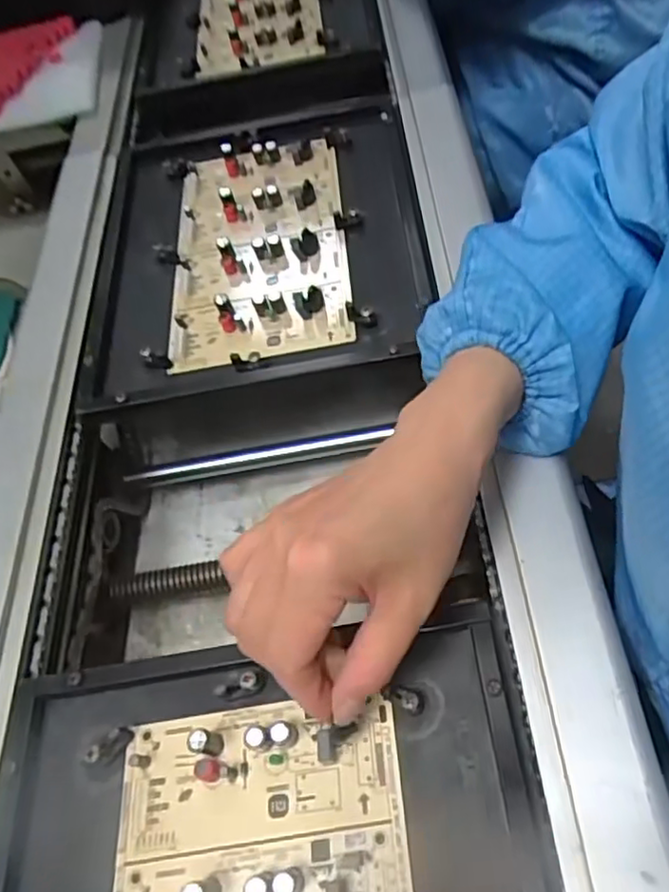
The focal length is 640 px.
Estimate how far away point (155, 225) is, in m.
0.457
